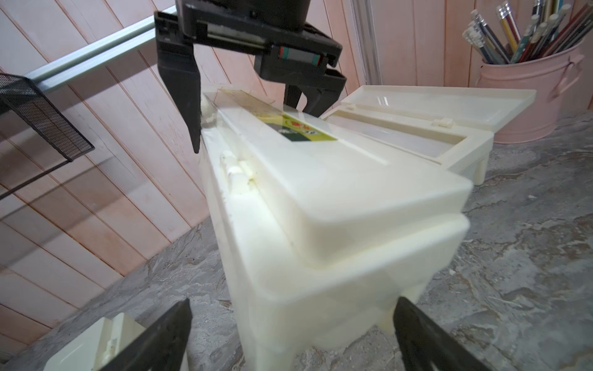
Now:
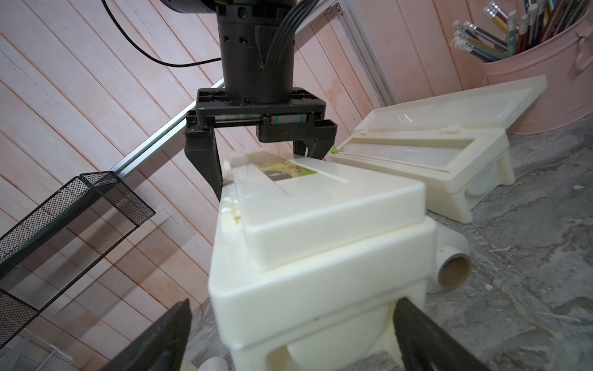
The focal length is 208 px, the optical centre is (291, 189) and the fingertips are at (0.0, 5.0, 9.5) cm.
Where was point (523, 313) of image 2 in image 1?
[478, 296]
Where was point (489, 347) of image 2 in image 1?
[448, 323]
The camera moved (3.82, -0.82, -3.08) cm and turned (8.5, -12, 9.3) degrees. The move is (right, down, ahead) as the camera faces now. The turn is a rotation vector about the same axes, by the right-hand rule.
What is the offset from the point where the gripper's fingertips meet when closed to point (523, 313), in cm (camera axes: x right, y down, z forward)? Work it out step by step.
Same point in image 1: (478, 296)
Lens distortion: small
With the camera's turn undone = (478, 296) rotated by (-8.5, 12, -9.3) degrees = (631, 328)
Shift in x = 631 - 523 = 108 px
Pixels from centre = 631 - 291 = 340 px
Depth = (focal length * move right - pixels from centre * move ahead) / shift = (208 * 3.82 - 340 * (-3.08)) / 108 = (794.56 - (-1047.2)) / 108 = 1841.76 / 108 = 17.1 cm
Right of the camera ≈ 19.2 cm
Down from the camera ≈ 9.5 cm
Offset = (right, down, depth) - fingertips = (19.2, 9.5, 17.1) - (0.0, 5.0, 9.5) = (19.2, 4.5, 7.6) cm
Between the fingers? no
